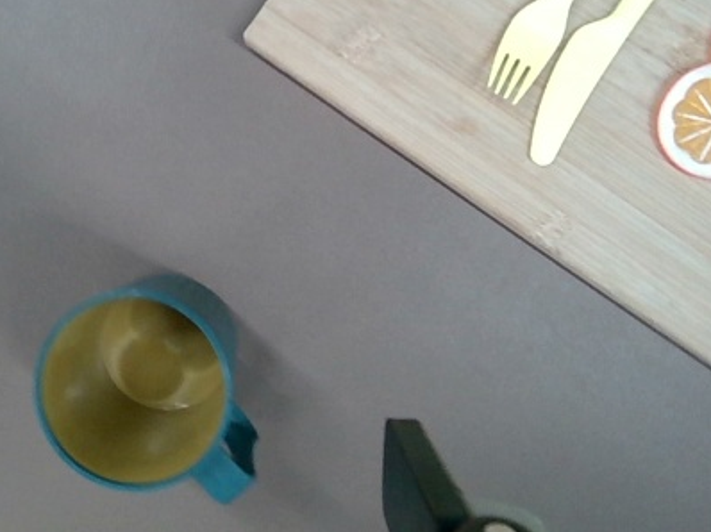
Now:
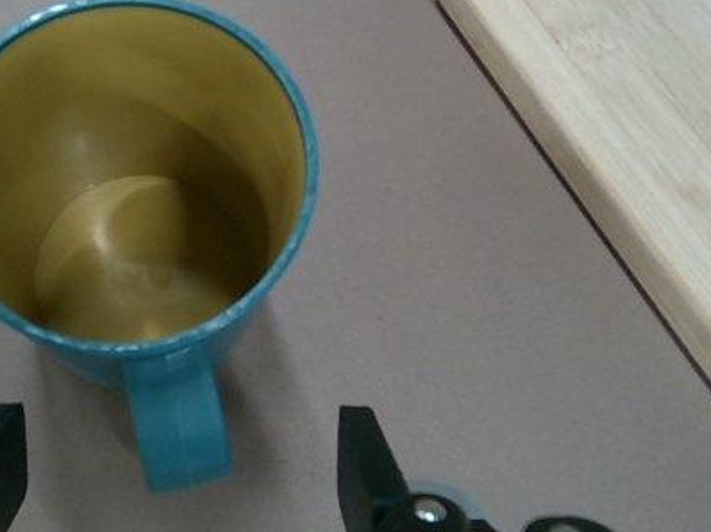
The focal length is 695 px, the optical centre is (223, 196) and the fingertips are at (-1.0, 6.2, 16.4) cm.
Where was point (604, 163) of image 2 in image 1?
[400, 134]
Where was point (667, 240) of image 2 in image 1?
[455, 168]
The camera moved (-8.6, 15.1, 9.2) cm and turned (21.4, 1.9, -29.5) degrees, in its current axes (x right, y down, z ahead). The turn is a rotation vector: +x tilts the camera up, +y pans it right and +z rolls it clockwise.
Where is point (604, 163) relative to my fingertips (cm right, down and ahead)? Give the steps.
Same point in image 1: (400, 134)
Lens distortion: small
Without the rotation = (400, 134) rotated by (-21.4, -1.9, 29.5) degrees = (326, 484)
Parallax in y = 484 - 163 = 321 px
Pixels from centre = 484 - 196 = 288 px
Depth = (focal length * move down - pixels from centre * move ahead) / parallax = (695 * 15.1 - 288 * 9.2) / 321 = (10494.5 - 2649.6) / 321 = 7844.9 / 321 = 24.4 cm
Right of the camera: about 13.5 cm
Down from the camera: about -1.2 cm
Offset = (right, down, depth) - fingertips = (13.5, -1.2, 24.4) - (-1.0, 6.2, 16.4) = (14.5, -7.4, 8.0) cm
Between the fingers? no
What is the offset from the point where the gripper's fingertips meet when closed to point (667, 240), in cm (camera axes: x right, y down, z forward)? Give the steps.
Same point in image 1: (455, 168)
Lens distortion: small
Without the rotation = (455, 168) rotated by (-21.4, -1.9, 29.5) degrees = (363, 549)
Parallax in y = 549 - 240 = 309 px
Pixels from centre = 549 - 196 = 353 px
Depth = (focal length * move down - pixels from centre * move ahead) / parallax = (695 * 15.1 - 353 * 9.2) / 309 = (10494.5 - 3247.6) / 309 = 7246.9 / 309 = 23.5 cm
Right of the camera: about 15.2 cm
Down from the camera: about 1.5 cm
Offset = (right, down, depth) - fingertips = (15.2, 1.5, 23.5) - (-1.0, 6.2, 16.4) = (16.2, -4.7, 7.1) cm
Between the fingers? no
